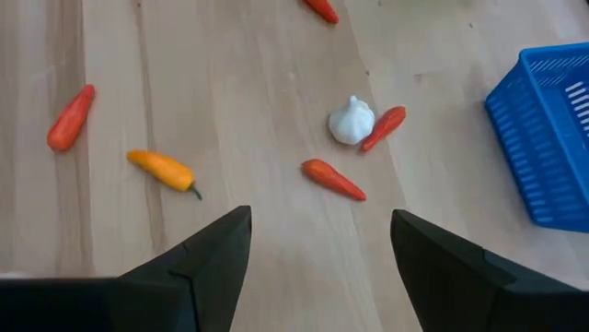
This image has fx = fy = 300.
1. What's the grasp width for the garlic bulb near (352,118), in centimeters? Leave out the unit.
3.5
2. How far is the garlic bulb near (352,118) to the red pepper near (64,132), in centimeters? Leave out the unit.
20.9
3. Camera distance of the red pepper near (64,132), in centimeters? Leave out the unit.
21.0
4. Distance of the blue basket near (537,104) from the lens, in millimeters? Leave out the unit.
228
